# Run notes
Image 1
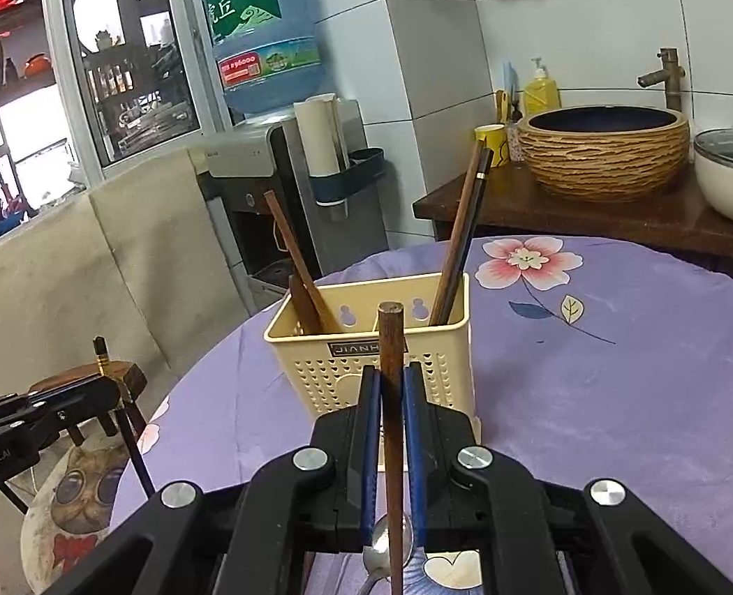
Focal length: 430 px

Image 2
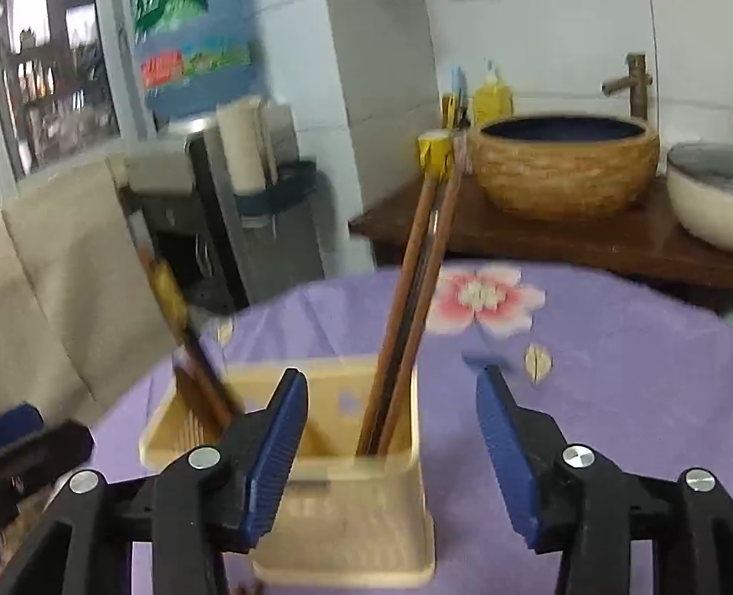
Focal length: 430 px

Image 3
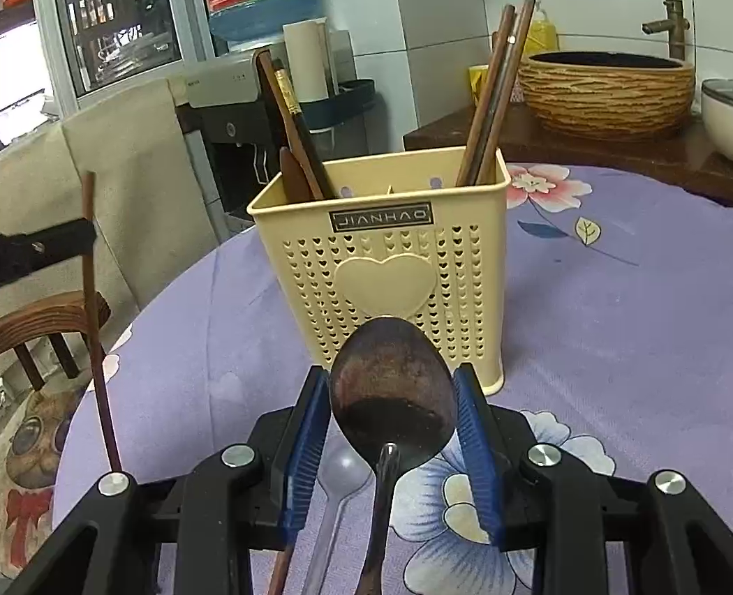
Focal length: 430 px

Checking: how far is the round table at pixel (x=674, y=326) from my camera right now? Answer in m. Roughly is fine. 0.28 metres
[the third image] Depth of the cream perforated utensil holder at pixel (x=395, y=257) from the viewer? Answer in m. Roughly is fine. 0.23 metres
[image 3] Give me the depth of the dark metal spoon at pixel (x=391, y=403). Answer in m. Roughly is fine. 0.11 metres
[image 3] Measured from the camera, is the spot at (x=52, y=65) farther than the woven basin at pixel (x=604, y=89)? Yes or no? yes
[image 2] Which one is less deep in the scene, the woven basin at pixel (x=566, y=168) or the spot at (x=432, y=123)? the woven basin at pixel (x=566, y=168)
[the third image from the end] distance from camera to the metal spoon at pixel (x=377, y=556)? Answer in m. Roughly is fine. 0.28 metres
